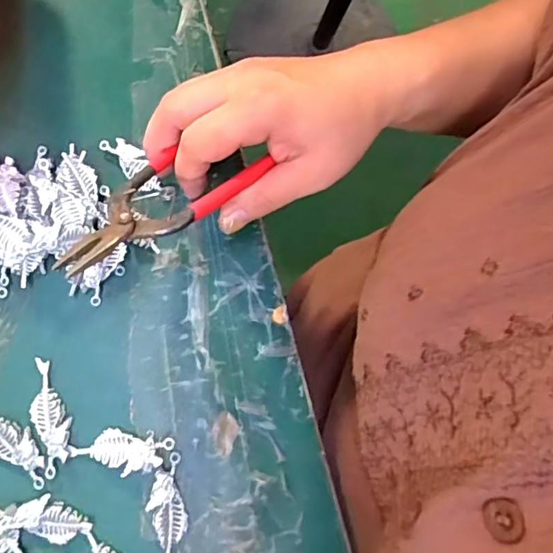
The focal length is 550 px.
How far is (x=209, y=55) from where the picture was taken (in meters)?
0.332

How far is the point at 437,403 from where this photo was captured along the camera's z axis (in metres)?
0.253

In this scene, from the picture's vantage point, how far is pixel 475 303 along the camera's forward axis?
239 millimetres

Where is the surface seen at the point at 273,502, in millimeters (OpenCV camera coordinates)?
(-4, 113, 303)

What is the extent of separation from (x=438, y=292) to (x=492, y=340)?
29mm

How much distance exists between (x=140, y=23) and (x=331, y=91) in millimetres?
146

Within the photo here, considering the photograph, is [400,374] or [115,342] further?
[115,342]

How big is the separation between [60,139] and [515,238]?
242mm

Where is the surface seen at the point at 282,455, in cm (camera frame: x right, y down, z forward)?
(0.0, 9.2, 30.8)

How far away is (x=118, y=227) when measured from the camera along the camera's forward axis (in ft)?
0.781

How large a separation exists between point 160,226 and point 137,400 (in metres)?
0.107

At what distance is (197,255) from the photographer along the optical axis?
31.1 cm

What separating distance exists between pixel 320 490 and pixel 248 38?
0.977 meters

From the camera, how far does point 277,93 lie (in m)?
0.251

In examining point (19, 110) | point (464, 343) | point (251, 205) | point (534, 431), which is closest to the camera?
point (534, 431)

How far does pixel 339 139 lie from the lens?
27.1 centimetres

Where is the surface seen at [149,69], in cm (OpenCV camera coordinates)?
(-8.0, -13.1, 32.1)

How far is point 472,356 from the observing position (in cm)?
23.9

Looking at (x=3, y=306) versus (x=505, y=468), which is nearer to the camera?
(x=505, y=468)

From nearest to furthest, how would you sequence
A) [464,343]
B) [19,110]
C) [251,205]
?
[464,343] → [251,205] → [19,110]

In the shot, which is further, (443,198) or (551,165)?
(443,198)

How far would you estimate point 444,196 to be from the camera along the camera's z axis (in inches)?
10.51
